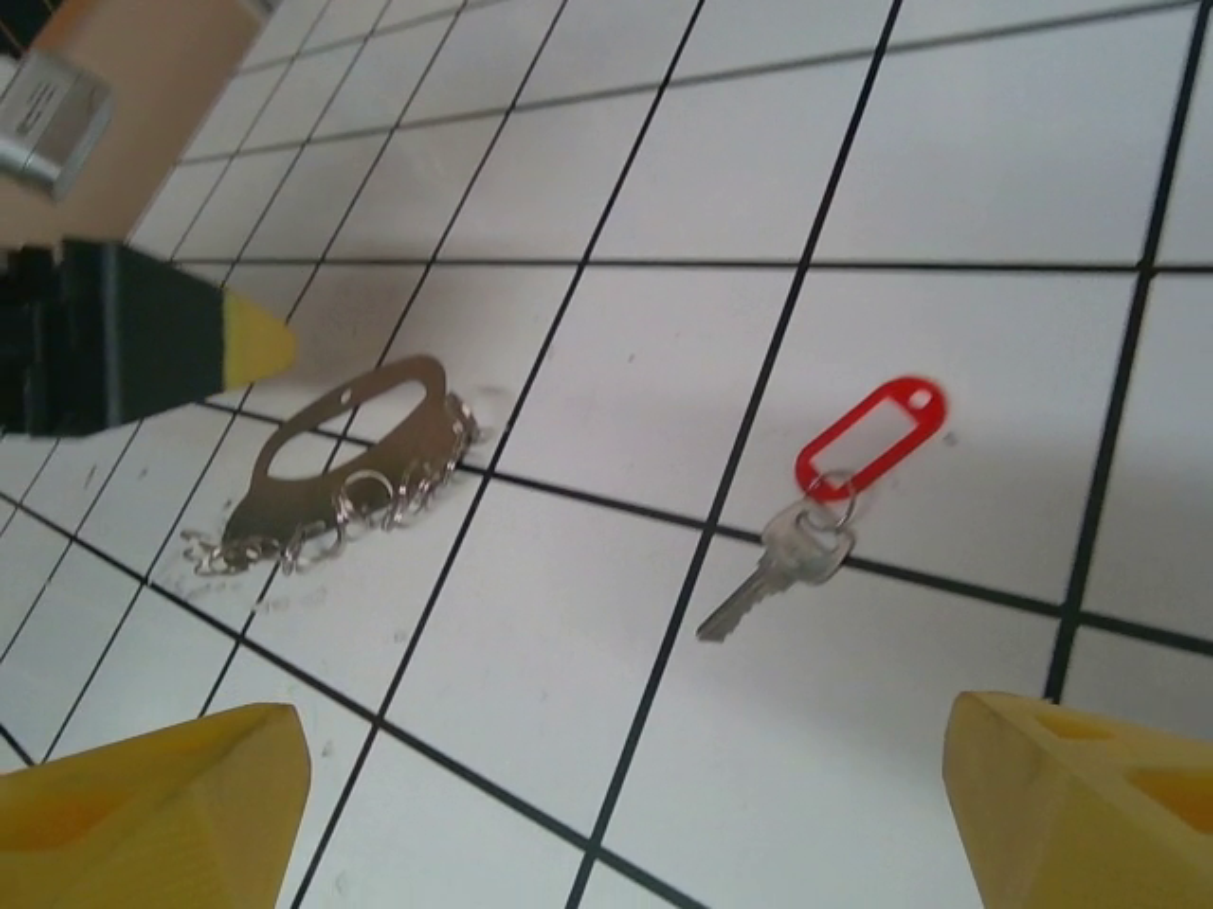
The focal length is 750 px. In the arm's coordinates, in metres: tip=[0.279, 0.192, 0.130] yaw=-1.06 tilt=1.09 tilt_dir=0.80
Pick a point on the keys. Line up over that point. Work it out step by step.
Keys: pixel (778, 565)
Going straight down, the gripper lands at: (856, 824)
Error right in the picture ≈ -0.010 m
Error up in the picture ≈ 0.070 m
Picture right, in the arm's axes = (cos(yaw), sin(yaw)) = (cos(-1.06), sin(-1.06)) = (0.489, -0.872)
Picture up, in the arm's axes = (-sin(yaw), cos(yaw)) = (0.872, 0.489)
Move = error right × picture right + error up × picture up = -0.010 × (0.489, -0.872) + 0.070 × (0.872, 0.489) = (0.056, 0.043) m
New position = tip + move = (0.279, 0.192) + (0.056, 0.043) = (0.335, 0.235) m
Length of the move = √(0.056² + 0.043²) = 0.071 m
Lined up already (within 0.02 m)? 0.071 ≥ 0.02, so no
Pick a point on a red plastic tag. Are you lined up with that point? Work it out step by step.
Red plastic tag: pixel (870, 436)
Going straight down, the gripper lands at: (856, 824)
Error right in the picture ≈ 0.024 m
Error up in the picture ≈ 0.104 m
Picture right, in the arm's axes = (cos(yaw), sin(yaw)) = (cos(-1.06), sin(-1.06)) = (0.489, -0.872)
Picture up, in the arm's axes = (-sin(yaw), cos(yaw)) = (0.872, 0.489)
Move = error right × picture right + error up × picture up = 0.024 × (0.489, -0.872) + 0.104 × (0.872, 0.489) = (0.102, 0.030) m
New position = tip + move = (0.279, 0.192) + (0.102, 0.030) = (0.381, 0.222) m
Length of the move = √(0.102² + 0.030²) = 0.106 m
Lined up (within 0.02 m)? 0.106 ≥ 0.02, so no
